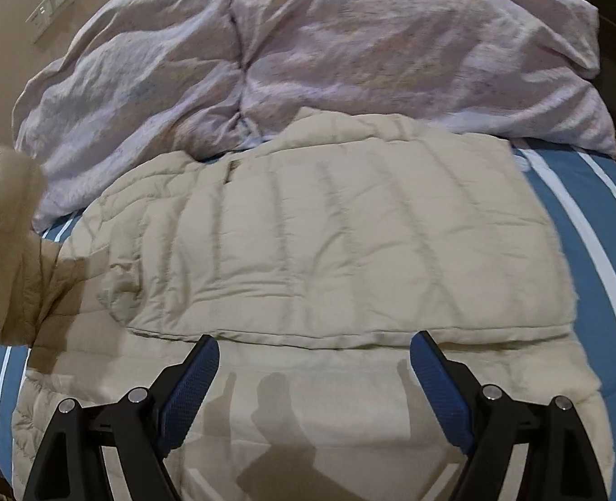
Input: Is it point (x=385, y=487) or the beige puffer jacket @ (x=338, y=248) that's closer to the camera?
Output: Point (x=385, y=487)
Input: Give me the range from the camera to the lilac duvet @ (x=316, y=49). Measure in cm.
Output: 26.0 cm
Input: How far away from the viewer does point (x=116, y=286) sit? Measure in cm.
Output: 16.8 cm
Input: Checking: how far is point (x=141, y=226) from my camera right now? Measure in cm.
Output: 24.9 cm
Input: How far does point (x=515, y=229) lie from the point of view of this shot? Measure in cm.
Output: 14.2 cm
Input: how far is point (x=385, y=487) from the lilac duvet @ (x=316, y=49) in real life
Measure in cm.
Output: 37.9 cm
